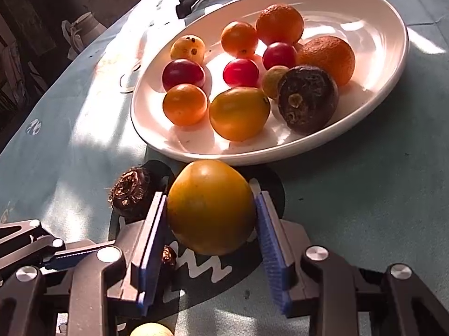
Destination is the yellow fruit at (x=211, y=211). Moving the red fruit at (x=278, y=54) there: closer to the camera or farther from the camera?
closer
Assess: is the yellow fruit at (x=211, y=211) too wide for a finger spread of 6 centimetres? True or false?
false
From the yellow fruit at (x=211, y=211), which vertical direction in the image leads to the red fruit at (x=278, y=54)? Say up or down.
up
